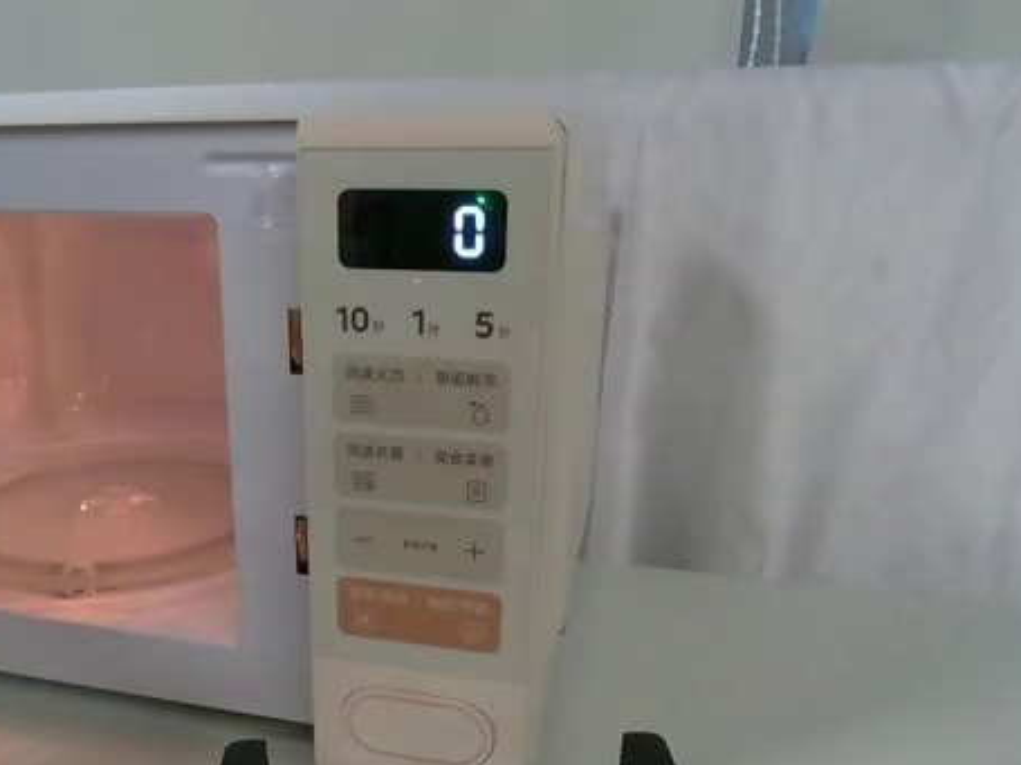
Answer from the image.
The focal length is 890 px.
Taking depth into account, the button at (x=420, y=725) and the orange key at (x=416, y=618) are 45 mm apart.
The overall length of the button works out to 56 mm.
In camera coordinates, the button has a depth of 329 mm.
